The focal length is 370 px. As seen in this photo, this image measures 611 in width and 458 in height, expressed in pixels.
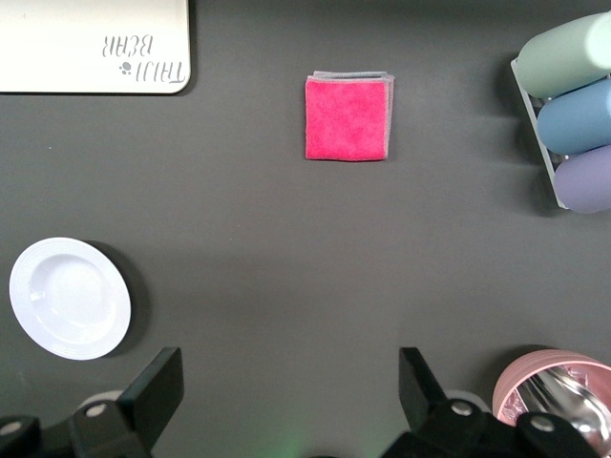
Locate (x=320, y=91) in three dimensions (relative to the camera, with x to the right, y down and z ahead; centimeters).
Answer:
(1.6, -19.8, 52.5)

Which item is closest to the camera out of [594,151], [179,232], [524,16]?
[594,151]

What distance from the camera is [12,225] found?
0.649 meters

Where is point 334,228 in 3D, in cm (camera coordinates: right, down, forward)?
(4.0, -0.3, 57.7)

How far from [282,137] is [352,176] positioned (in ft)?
0.401

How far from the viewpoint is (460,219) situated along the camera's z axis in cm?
55.1

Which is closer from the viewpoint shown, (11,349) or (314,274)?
(314,274)

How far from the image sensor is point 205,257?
61.3 centimetres

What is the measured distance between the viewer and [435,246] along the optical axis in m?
0.563

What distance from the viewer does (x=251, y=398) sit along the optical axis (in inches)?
25.80

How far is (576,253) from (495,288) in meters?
0.124

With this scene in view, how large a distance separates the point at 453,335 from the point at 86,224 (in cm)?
64.0

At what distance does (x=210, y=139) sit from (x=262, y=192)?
0.374 feet

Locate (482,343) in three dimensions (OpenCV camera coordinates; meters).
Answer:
(0.276, 0.180, 0.584)

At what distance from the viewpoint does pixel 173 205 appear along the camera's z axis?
0.603m

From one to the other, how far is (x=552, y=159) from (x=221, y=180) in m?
0.483

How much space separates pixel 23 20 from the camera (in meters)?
0.571

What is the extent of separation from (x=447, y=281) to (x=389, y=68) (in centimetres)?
33.0

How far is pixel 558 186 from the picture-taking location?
48.6cm

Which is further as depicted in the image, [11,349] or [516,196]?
[11,349]

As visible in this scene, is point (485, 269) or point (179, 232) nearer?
point (485, 269)

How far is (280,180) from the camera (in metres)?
0.573

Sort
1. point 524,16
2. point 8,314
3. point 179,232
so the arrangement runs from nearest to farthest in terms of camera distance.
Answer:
1. point 524,16
2. point 179,232
3. point 8,314
